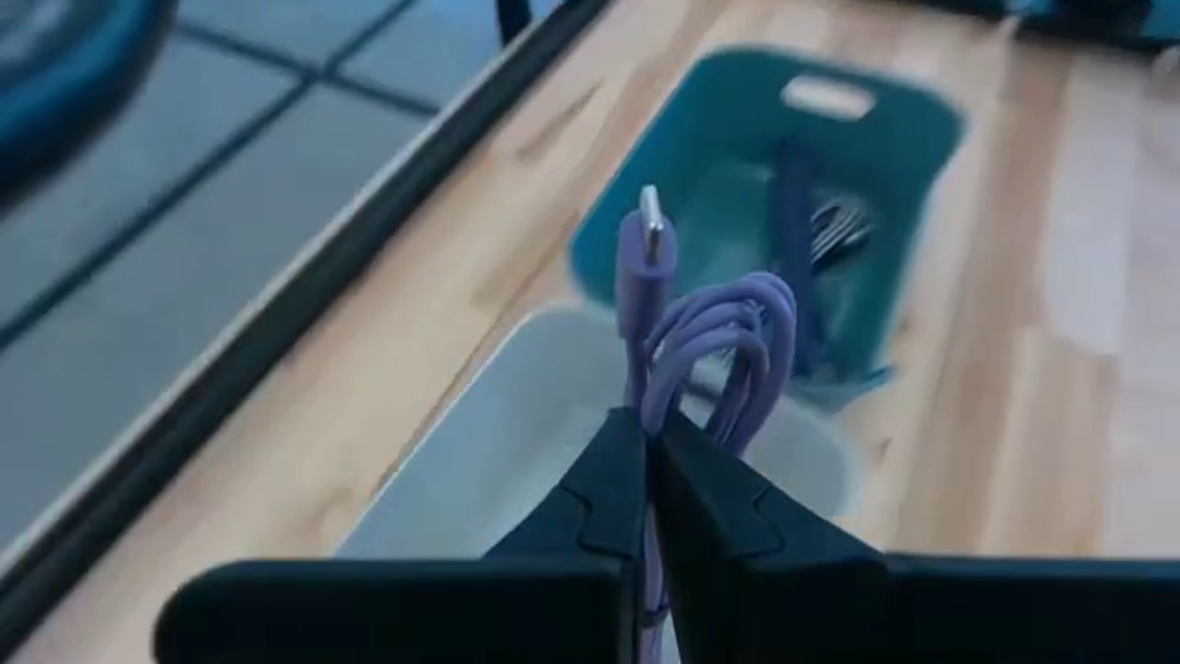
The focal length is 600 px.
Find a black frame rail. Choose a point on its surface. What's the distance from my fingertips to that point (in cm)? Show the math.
Where the fingertips would meet: at (649, 442), depth: about 11.0 cm
Black frame rail: at (87, 528), depth: about 28.5 cm
Forward = object depth - fingertip depth = 28.5 - 11.0 = 17.5 cm
Right of the fingertips: about -25.4 cm
Down from the fingertips: about 7.3 cm
Distance = sqrt(forward^2 + right^2 + down^2) = sqrt(17.5^2 + (-25.4)^2 + 7.3^2) = 31.7 cm
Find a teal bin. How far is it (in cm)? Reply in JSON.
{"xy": [703, 154], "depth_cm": 38.0}
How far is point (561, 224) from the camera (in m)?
0.387
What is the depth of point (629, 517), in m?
0.067
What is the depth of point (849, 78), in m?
0.332
